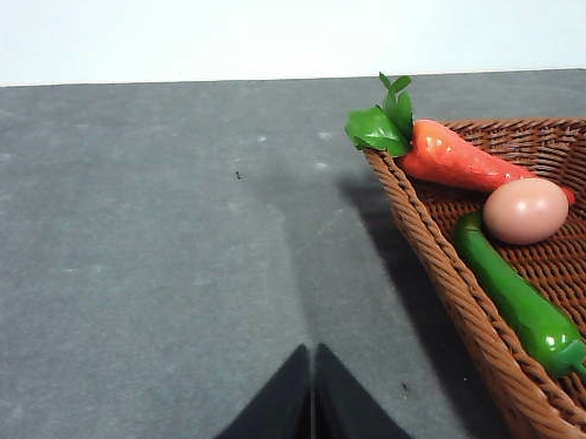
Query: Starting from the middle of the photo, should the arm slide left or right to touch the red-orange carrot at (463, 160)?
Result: Right
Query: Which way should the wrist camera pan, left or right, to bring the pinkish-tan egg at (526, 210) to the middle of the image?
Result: Right
